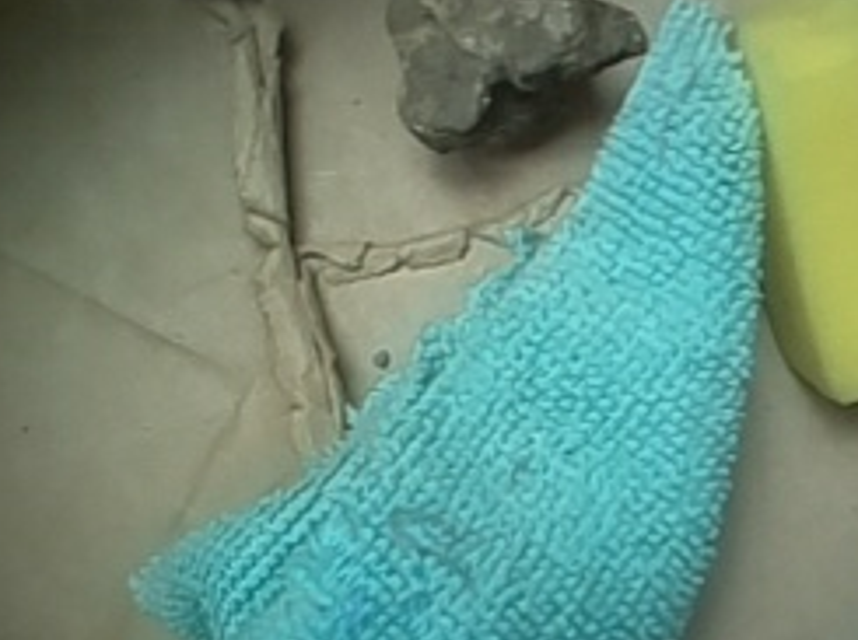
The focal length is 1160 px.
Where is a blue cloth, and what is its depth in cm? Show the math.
Position in the image: (460, 599)
Edges: (397, 373), (678, 635)
Span in the image = √((678 − 397)² + (635 − 373)²) = 384 px
Physical span ≈ 4.8 cm
Distance from the camera = focal length × physical span / span in the image = 1160 × 4.8 / 384 = 14.5 cm
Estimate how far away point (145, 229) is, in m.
0.19
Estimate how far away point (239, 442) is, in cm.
18.3
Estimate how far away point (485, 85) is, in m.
0.16
